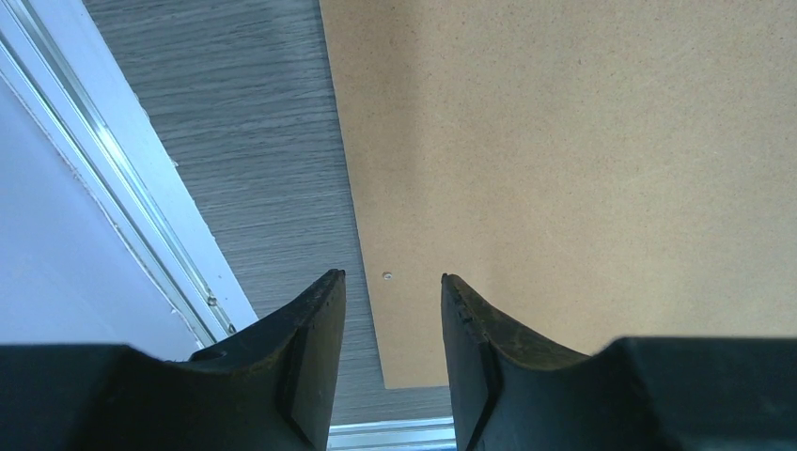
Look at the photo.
the brown backing board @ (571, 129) camera depth = 170 millimetres
the brown backing board horizontal side vs hand = Right
